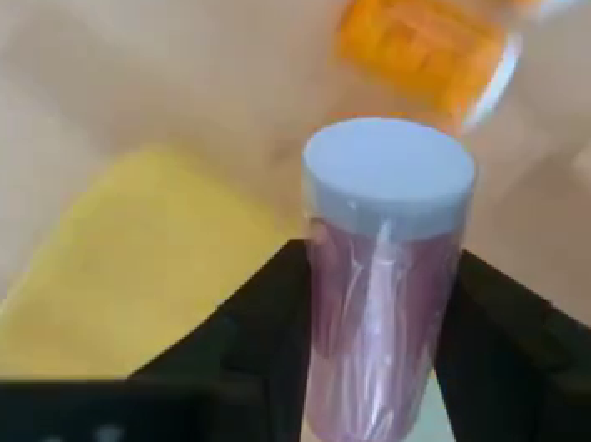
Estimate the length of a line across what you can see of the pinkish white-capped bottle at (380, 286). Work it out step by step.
Real span ~ 2.3 cm
Edges: (313, 286), (453, 286)
Span in pixels = 453 - 313 = 140 px
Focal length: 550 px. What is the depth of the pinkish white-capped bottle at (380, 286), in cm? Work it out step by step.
Distance = focal length * real span / span in pixels = 550 * 2.3 / 140 = 9.0 cm
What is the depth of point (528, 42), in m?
0.242
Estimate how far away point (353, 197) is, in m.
0.081
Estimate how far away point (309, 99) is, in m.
0.245
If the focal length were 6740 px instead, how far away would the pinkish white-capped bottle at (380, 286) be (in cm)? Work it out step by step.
Distance = focal length * real span / span in pixels = 6740 * 2.3 / 140 = 110.7 cm
